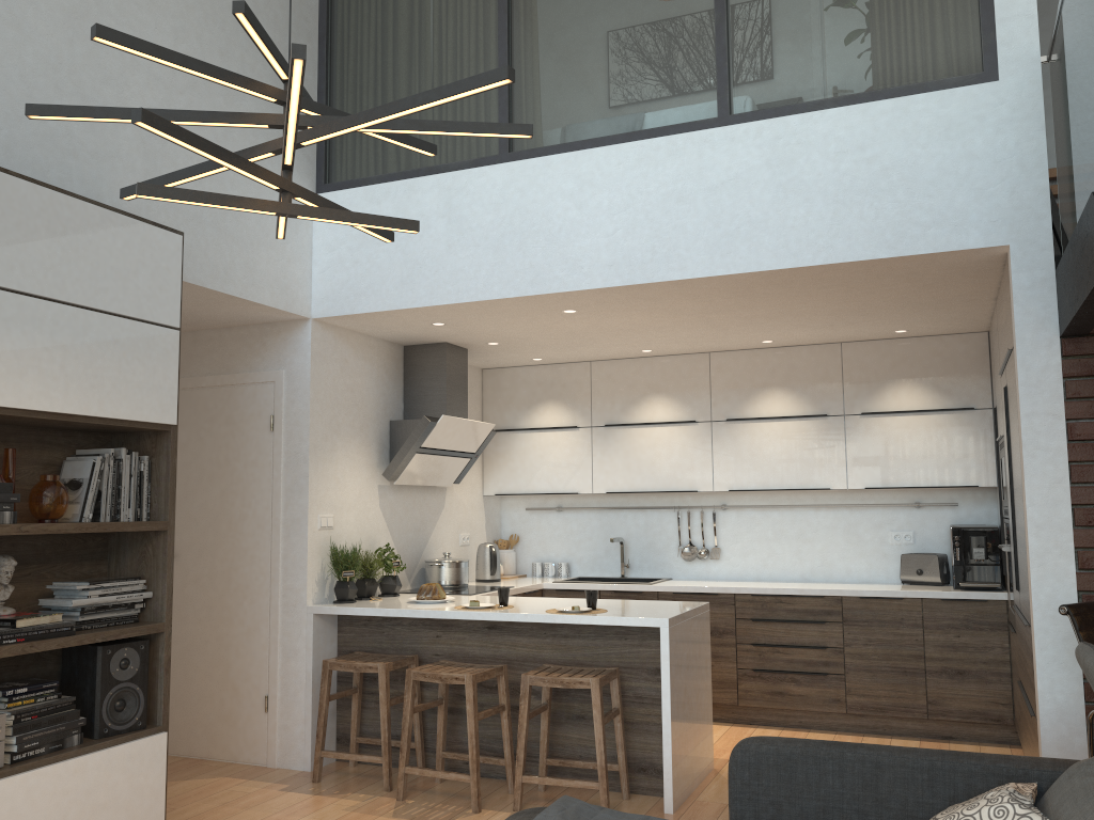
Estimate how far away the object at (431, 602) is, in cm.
516.6
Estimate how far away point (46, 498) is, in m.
3.335
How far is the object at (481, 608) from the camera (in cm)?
484.8
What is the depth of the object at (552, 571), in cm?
701.0
